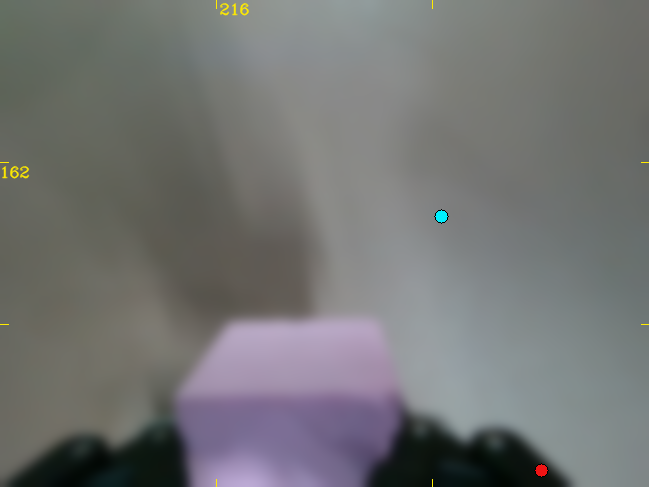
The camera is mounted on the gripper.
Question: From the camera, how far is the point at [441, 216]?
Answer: Roughly 9.1 inches

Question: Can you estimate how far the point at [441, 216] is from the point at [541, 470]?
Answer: Roughly 6.1 inches

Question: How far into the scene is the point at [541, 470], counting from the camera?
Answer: Roughly 3.7 inches

